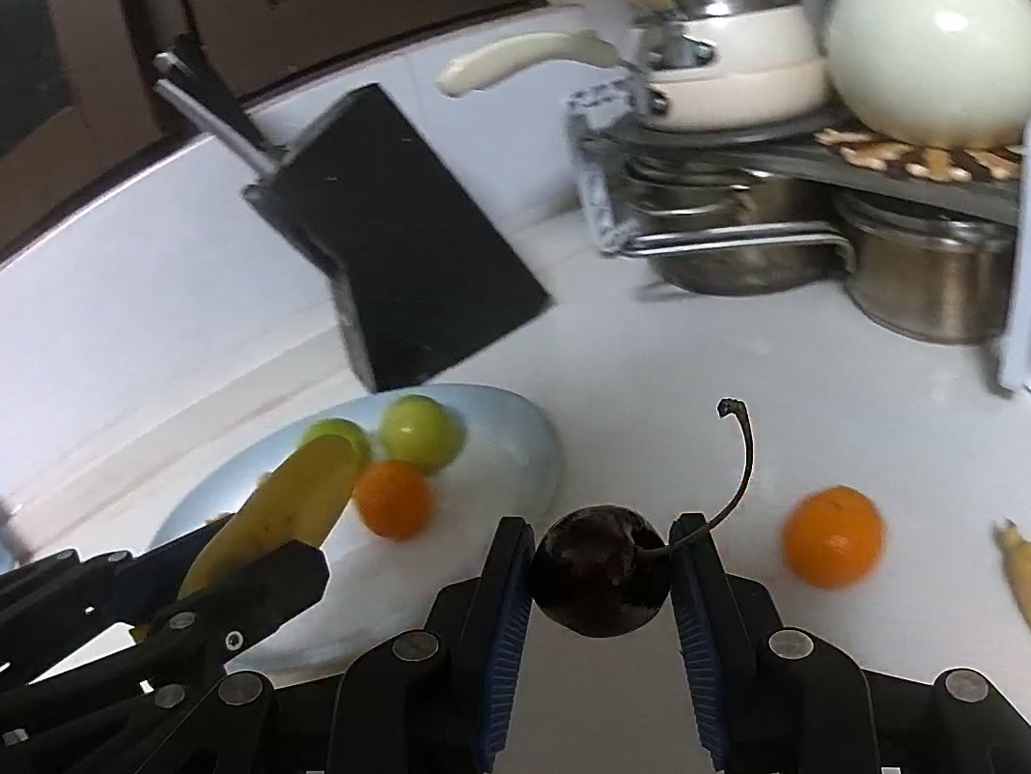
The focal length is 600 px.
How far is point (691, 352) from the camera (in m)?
0.427
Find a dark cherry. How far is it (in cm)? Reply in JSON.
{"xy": [599, 569], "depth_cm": 10.5}
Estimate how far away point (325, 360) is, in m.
0.512
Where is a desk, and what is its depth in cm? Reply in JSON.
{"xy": [785, 388], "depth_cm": 37.0}
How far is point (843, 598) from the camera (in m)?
0.241
